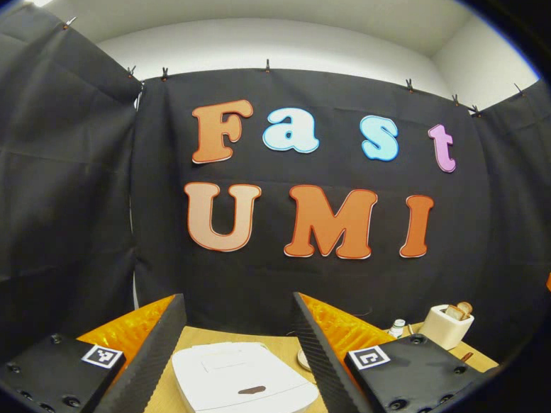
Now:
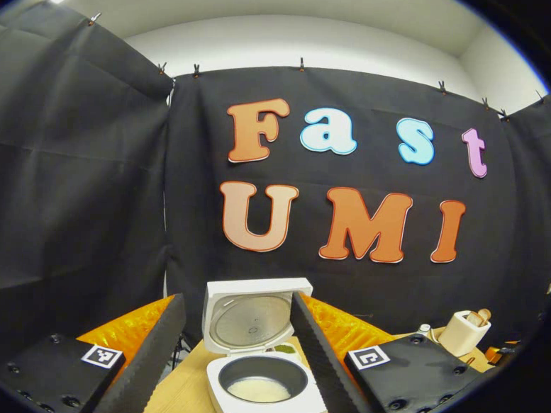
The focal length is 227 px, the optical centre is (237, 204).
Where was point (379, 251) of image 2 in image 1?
[345, 248]
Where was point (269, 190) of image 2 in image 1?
[232, 189]
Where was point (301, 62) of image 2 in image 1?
[267, 64]
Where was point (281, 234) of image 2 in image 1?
[246, 233]
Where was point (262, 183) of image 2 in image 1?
[225, 183]
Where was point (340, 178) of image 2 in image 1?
[303, 176]
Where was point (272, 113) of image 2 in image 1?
[236, 114]
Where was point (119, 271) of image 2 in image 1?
[86, 273]
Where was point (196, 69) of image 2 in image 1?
[165, 72]
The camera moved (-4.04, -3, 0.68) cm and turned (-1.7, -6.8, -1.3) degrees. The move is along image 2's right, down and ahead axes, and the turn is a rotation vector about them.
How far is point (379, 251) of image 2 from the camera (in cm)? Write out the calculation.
Same point in image 1: (345, 248)
Lens distortion: too large to triangulate
Depth by eye ≈ 74.9 cm
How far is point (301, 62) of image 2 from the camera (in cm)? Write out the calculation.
Same point in image 1: (267, 64)
Lens distortion: too large to triangulate
Depth by eye ≈ 89.6 cm
